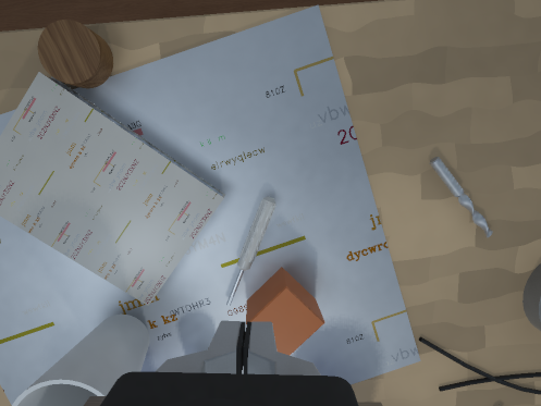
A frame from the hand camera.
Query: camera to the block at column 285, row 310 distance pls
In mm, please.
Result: 287 mm
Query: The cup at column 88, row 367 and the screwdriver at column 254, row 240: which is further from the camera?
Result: the screwdriver
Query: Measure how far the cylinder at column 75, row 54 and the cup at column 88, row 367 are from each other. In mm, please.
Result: 224 mm
